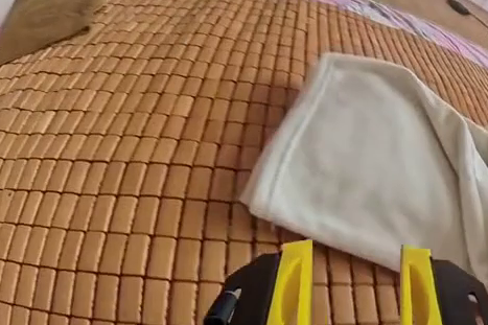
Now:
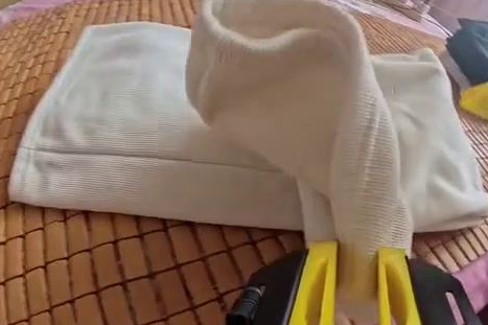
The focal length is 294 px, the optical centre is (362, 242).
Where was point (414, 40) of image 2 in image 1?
out of view
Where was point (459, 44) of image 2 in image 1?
out of view
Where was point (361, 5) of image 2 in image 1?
out of view
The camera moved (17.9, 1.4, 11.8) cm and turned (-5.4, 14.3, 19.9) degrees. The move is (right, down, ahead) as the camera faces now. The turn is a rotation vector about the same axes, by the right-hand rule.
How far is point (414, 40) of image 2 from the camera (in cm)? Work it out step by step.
In image 1: out of view, so can't triangulate
Depth ~ 88.6 cm
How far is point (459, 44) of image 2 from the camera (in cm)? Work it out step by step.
In image 1: out of view, so can't triangulate
Depth ~ 70.4 cm
